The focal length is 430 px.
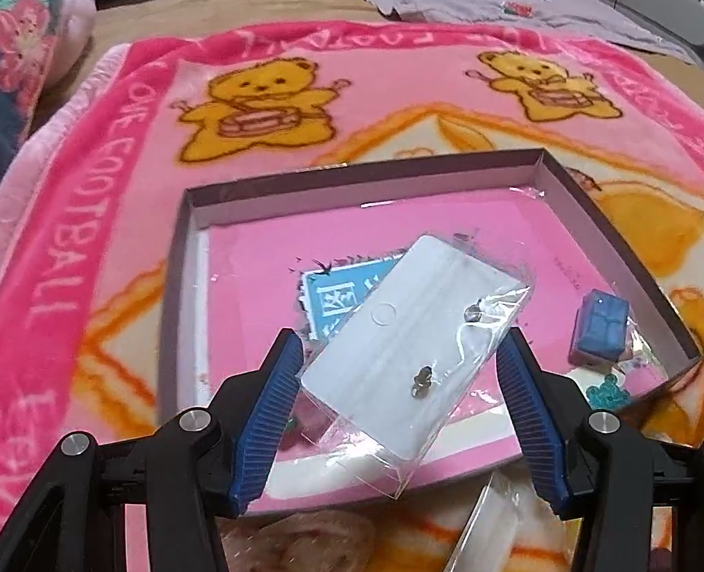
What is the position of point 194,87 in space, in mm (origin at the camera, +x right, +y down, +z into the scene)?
(-207, -245, 475)

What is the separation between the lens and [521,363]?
0.315ft

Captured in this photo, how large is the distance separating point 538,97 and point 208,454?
1.788 feet

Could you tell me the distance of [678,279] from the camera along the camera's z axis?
282 millimetres

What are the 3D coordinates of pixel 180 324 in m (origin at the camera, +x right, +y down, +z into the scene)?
(-0.104, 0.025, 0.245)

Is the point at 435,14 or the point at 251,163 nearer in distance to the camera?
the point at 251,163

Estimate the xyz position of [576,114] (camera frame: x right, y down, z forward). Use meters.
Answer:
(0.275, -0.207, 0.443)

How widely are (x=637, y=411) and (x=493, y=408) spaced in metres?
0.10

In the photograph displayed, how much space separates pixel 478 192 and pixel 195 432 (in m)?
0.32

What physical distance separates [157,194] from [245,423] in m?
0.33

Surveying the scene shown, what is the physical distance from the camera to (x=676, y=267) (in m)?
0.29

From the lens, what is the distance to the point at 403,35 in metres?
0.56

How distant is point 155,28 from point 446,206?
2.437 ft

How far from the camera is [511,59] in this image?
0.54 m

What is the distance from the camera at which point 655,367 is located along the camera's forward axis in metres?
0.23

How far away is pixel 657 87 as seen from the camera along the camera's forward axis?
51.8 cm

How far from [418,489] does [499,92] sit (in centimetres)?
46.8

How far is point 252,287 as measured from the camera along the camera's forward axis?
28.5cm

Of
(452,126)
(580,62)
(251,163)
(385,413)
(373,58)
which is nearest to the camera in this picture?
(385,413)

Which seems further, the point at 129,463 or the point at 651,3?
the point at 651,3

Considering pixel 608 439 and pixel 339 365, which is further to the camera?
pixel 339 365

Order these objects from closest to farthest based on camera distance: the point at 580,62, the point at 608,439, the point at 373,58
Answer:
the point at 608,439, the point at 373,58, the point at 580,62

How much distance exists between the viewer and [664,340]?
230 mm
